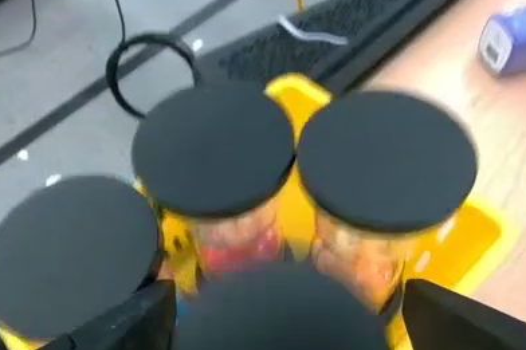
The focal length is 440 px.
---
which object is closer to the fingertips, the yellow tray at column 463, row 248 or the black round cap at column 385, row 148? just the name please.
The black round cap.
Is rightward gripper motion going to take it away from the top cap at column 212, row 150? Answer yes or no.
Yes.
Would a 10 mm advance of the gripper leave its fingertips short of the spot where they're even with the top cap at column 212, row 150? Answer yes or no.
Yes.
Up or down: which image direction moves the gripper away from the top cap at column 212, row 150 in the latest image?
Down.
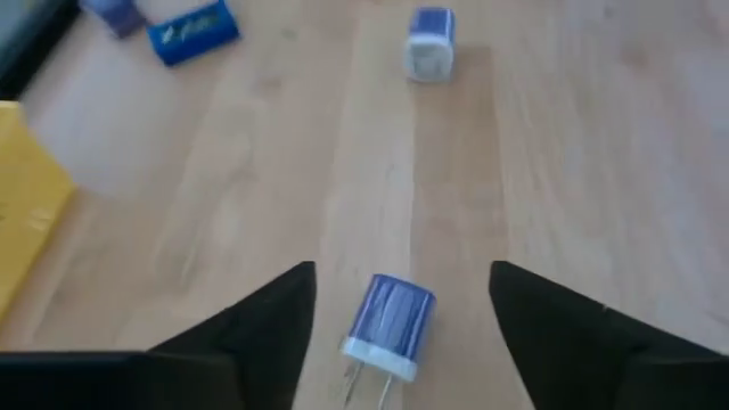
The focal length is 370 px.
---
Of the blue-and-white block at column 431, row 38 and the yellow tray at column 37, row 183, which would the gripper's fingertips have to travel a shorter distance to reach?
The blue-and-white block.
